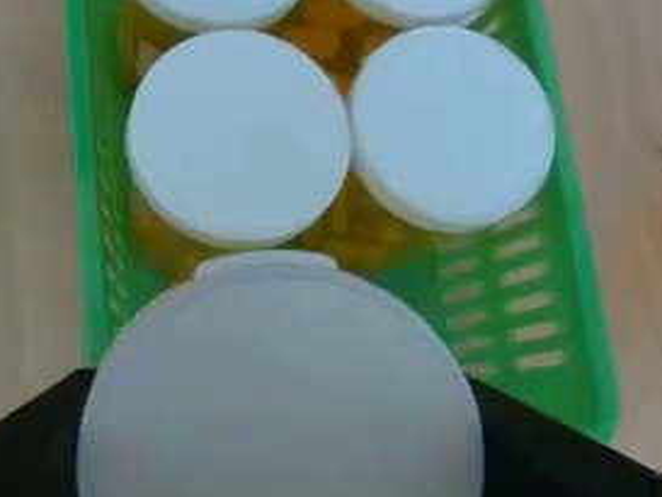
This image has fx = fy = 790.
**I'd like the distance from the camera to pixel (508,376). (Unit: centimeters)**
19.2

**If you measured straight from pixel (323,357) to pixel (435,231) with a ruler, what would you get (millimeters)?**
85

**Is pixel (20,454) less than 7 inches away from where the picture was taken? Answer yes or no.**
Yes

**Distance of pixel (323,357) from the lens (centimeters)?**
9.0

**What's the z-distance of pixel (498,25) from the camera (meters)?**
0.193

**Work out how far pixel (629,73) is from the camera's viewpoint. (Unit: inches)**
11.0

